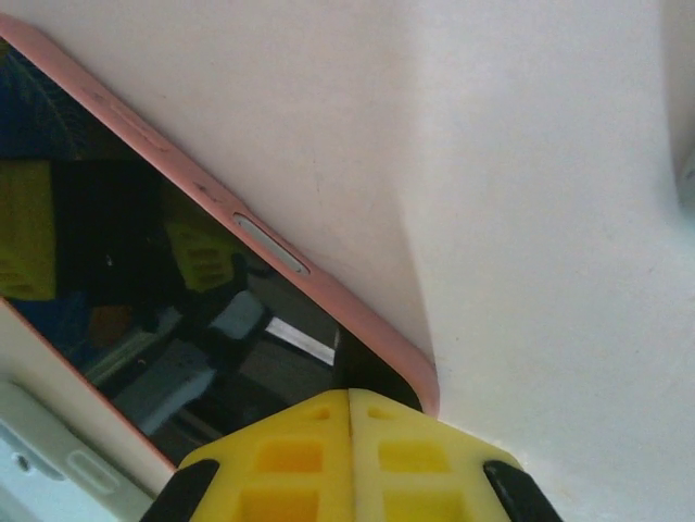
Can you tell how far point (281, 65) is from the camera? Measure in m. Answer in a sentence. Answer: Judging by eye, point (281, 65) is 0.087 meters from the camera.
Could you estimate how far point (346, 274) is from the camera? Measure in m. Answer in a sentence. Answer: The distance between the camera and point (346, 274) comes out to 0.093 meters.
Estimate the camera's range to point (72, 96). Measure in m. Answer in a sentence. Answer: The camera sees point (72, 96) at a depth of 0.095 meters.
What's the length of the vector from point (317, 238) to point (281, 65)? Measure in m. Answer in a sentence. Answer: Point (317, 238) and point (281, 65) are 0.036 meters apart.
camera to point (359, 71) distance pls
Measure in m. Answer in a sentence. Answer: Judging by eye, point (359, 71) is 0.082 meters from the camera.
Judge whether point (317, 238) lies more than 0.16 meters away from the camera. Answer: No.
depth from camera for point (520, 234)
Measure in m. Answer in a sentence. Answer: The camera is separated from point (520, 234) by 0.079 meters.
